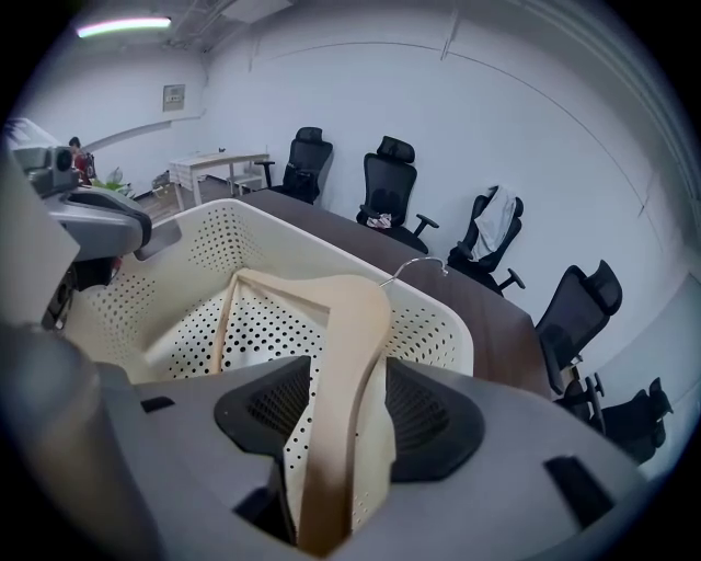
Operator: Estimate how far from the lens the point at (233, 335) is. [inches]
Robot: 8.0 inches
Operator: If I'm looking through this camera, how far away is the point at (367, 132)? [inches]
Robot: 51.1 inches
Operator: the point at (484, 342) further than 21 inches from cam
True or false?
Robot: False
Operator: how far apart the point at (443, 215) and the point at (484, 342)
[inches]
Robot: 56.5 inches
Operator: Measure the point at (326, 355) to the point at (367, 132), straight line. [inches]
Robot: 75.1 inches
Operator: In this picture, how far from the camera is the point at (326, 355)? [inches]
Robot: 4.0 inches
Operator: How much farther into the scene does the point at (443, 215) lie than the point at (296, 288)? [inches]
Robot: 48.3 inches
Operator: How far is the point at (234, 169) from me, looking through this camera? [inches]
Robot: 85.9 inches
